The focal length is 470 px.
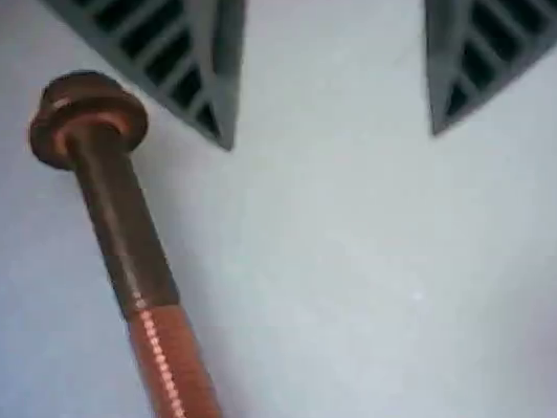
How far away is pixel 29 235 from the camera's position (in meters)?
0.19

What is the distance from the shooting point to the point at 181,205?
0.19m

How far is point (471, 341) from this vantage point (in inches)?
9.03

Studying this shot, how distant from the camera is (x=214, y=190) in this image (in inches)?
7.39

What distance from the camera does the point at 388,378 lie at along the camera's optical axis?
230mm

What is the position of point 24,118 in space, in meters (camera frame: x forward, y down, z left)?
(0.164, -0.032, 0.089)

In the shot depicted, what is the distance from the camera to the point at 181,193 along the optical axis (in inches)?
7.36

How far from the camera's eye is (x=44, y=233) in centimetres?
19.1

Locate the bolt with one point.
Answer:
(126, 264)

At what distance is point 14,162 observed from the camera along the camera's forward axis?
6.81 inches
